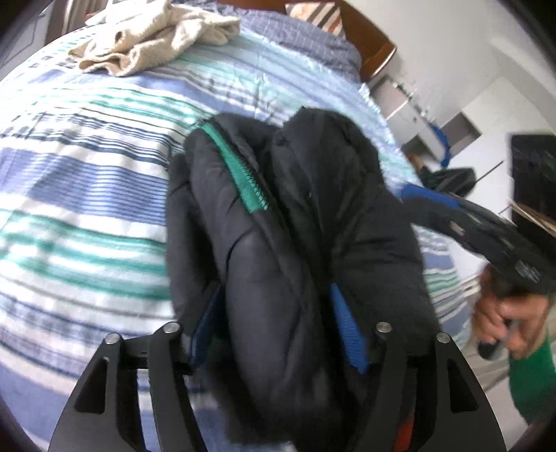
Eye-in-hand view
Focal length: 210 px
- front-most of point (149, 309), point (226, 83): Point (149, 309)
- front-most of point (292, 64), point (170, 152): Point (170, 152)
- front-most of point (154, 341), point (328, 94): Point (154, 341)
